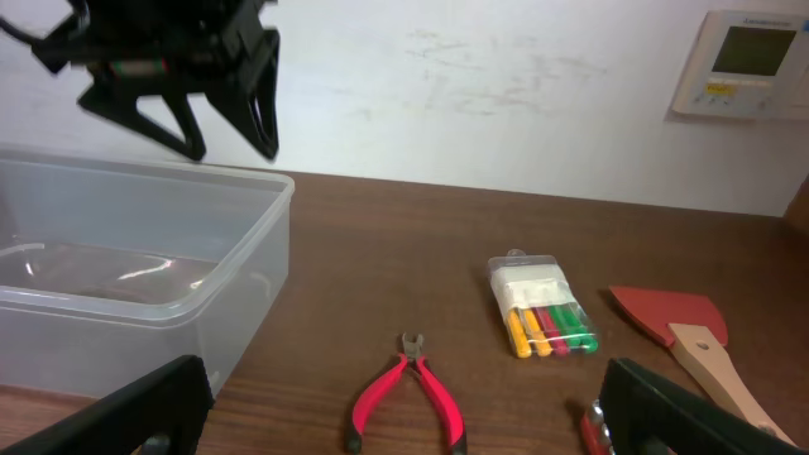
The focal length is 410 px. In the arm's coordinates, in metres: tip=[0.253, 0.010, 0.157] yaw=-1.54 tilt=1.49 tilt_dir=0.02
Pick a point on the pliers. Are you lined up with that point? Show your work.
Pliers: pixel (411, 359)
Going straight down, the gripper lands: below the image
Error right in the image ≈ 0.020 m
Error up in the image ≈ 0.156 m
Image right, in the arm's axes = (cos(yaw), sin(yaw)) = (cos(-1.54), sin(-1.54)) = (0.031, -1.000)
Image up, in the arm's axes = (-sin(yaw), cos(yaw)) = (1.000, 0.031)
Move = error right × image right + error up × image up = 0.020 × (0.031, -1.000) + 0.156 × (1.000, 0.031) = (0.157, -0.015) m
Target = tip + move = (0.253, 0.010) + (0.157, -0.015) = (0.410, -0.005) m
Length of the move = √(0.157² + (-0.015)²) = 0.158 m
Lined up (within 0.02 m)? 0.158 ≥ 0.02, so no
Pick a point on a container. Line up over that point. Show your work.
Container: pixel (144, 245)
Going straight down, the gripper lands: below the image
Error right in the image ≈ -0.245 m
Error up in the image ≈ 0.277 m
Image right, in the arm's axes = (cos(yaw), sin(yaw)) = (cos(-1.54), sin(-1.54)) = (0.031, -1.000)
Image up, in the arm's axes = (-sin(yaw), cos(yaw)) = (1.000, 0.031)
Move = error right × image right + error up × image up = -0.245 × (0.031, -1.000) + 0.277 × (1.000, 0.031) = (0.269, 0.254) m
Target = tip + move = (0.253, 0.010) + (0.269, 0.254) = (0.522, 0.264) m
Length of the move = √(0.269² + 0.254²) = 0.370 m
Lined up before the move (within 0.02 m)? 0.370 ≥ 0.02, so no
